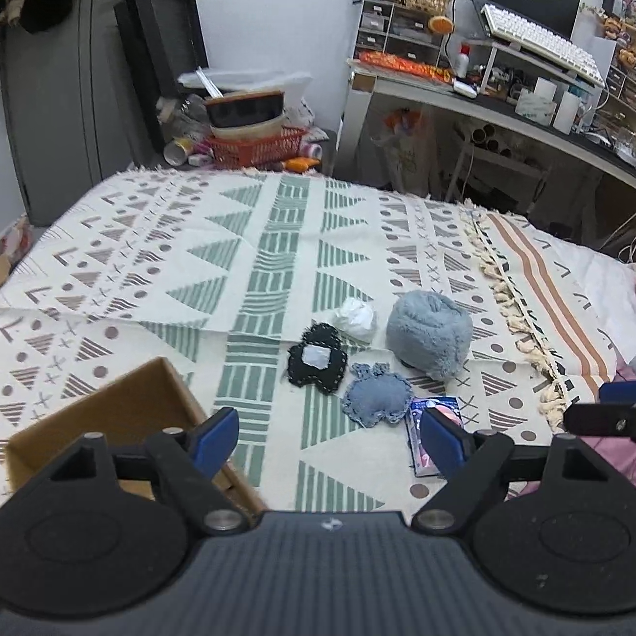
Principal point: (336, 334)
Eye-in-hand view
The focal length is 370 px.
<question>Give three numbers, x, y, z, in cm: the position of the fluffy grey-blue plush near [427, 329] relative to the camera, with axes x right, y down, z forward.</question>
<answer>8.8, 0.3, 32.3</answer>
